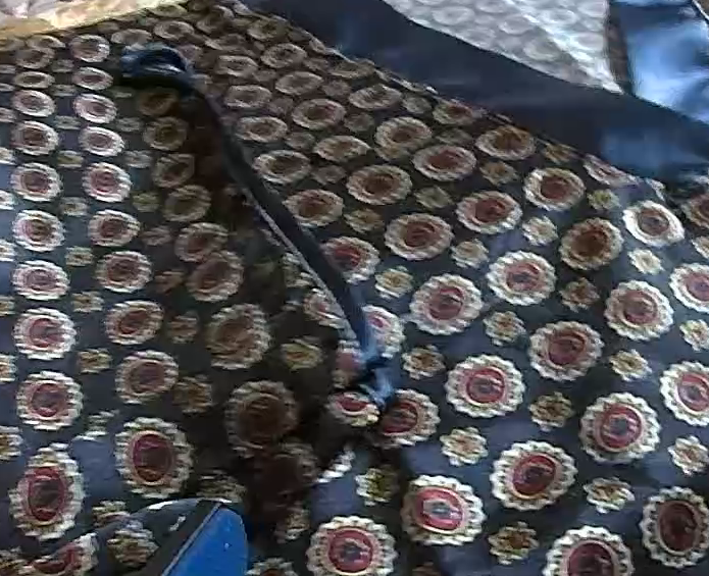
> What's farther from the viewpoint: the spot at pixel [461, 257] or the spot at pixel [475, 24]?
the spot at pixel [475, 24]
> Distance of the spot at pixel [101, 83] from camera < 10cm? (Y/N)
N
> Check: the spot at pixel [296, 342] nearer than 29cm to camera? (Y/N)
Y
